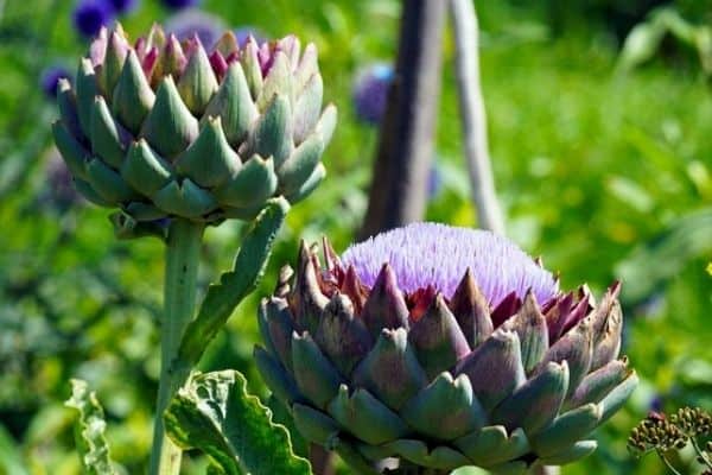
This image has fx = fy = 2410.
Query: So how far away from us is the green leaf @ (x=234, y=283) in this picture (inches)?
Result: 35.8 in.
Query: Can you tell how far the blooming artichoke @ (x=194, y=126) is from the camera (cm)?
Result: 92.3 cm.
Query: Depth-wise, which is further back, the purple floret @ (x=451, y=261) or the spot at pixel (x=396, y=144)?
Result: The spot at pixel (x=396, y=144).
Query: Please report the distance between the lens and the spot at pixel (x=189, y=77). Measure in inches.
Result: 36.4 in.
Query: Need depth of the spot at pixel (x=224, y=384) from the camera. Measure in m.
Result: 0.864 m.
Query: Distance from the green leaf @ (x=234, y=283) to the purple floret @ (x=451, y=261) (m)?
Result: 0.105 m.
